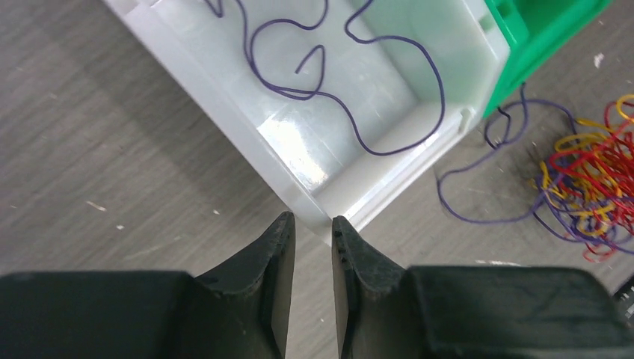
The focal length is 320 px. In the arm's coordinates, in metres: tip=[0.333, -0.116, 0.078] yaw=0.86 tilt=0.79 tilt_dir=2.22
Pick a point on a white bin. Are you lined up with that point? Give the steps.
White bin: at (291, 134)
Spot straight below the gripper: (311, 220)
Error right in the image ~ -0.001 m
Error up in the image ~ 0.041 m
Image right, in the arm's axes = (cos(yaw), sin(yaw)) = (cos(0.86), sin(0.86)) = (0.652, 0.758)
Image up, in the arm's axes = (-sin(yaw), cos(yaw)) = (-0.758, 0.652)
Move = error right * image right + error up * image up = -0.001 * (0.652, 0.758) + 0.041 * (-0.758, 0.652) = (-0.032, 0.026) m
Goal = tip + move = (0.333, -0.116) + (-0.032, 0.026) = (0.301, -0.090) m
Distance to move = sqrt((-0.032)**2 + 0.026**2) = 0.041 m
Lined up (within 0.02 m)? 0.041 >= 0.02, so no
